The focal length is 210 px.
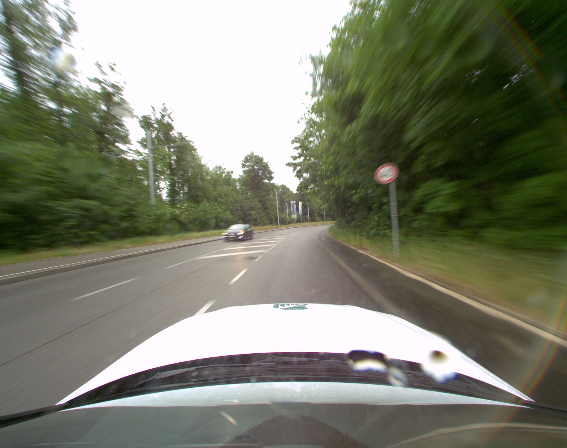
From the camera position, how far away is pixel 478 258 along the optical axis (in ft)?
14.9

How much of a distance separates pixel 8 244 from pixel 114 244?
4104 millimetres

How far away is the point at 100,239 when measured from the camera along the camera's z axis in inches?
526

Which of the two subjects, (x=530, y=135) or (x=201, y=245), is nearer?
(x=530, y=135)

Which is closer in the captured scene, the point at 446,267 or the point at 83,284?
the point at 446,267

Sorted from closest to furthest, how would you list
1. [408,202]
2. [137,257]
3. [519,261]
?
[519,261] < [408,202] < [137,257]

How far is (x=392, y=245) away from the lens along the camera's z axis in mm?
7364

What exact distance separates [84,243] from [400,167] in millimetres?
17929

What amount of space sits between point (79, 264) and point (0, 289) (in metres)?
2.34

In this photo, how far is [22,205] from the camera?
982cm

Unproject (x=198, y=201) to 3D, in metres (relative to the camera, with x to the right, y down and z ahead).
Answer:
(-15.28, -3.65, 36.23)

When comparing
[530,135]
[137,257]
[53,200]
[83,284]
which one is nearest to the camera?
[530,135]

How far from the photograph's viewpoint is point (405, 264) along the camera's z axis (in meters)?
5.82

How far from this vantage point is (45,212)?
1092cm

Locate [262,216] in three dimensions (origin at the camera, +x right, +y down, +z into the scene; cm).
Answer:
(-613, -155, 5126)

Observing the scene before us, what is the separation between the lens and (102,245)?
42.1 feet

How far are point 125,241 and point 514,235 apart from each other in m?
18.0

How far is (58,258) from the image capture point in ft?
30.8

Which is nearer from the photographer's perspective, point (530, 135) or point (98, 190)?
point (530, 135)

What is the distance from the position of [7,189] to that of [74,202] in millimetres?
3148

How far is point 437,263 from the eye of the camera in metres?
4.54

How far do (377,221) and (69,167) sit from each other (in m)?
19.2

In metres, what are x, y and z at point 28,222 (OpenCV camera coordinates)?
(-13.83, -0.02, 11.34)
